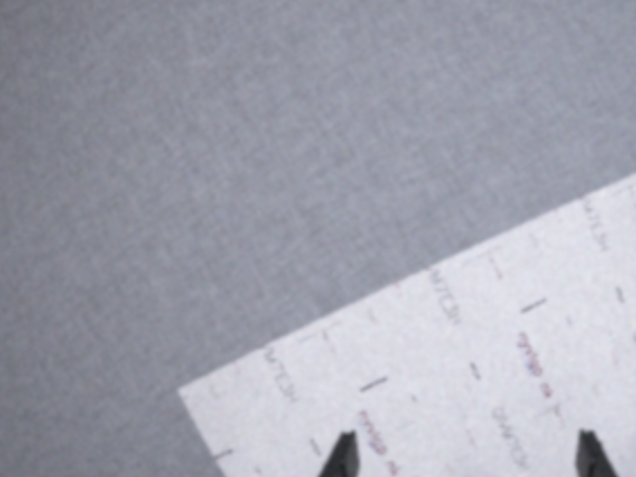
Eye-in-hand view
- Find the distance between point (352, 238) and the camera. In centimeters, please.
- 21.8 cm
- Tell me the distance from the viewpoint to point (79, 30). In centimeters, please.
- 24.1 cm
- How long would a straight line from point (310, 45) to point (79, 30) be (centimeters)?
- 13.5 cm
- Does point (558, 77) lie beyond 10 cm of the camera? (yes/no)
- yes
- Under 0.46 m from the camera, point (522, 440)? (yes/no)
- yes
